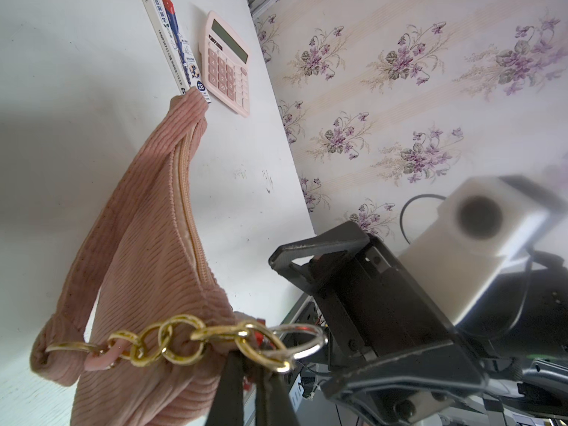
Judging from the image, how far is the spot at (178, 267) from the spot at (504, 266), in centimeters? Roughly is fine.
17 centimeters
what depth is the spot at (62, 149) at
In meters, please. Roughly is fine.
0.22 meters
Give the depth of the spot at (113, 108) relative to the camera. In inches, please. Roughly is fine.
11 inches
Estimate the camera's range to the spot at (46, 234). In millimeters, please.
200 millimeters
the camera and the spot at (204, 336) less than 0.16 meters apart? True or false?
true
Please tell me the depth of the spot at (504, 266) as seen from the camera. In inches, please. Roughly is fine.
6 inches
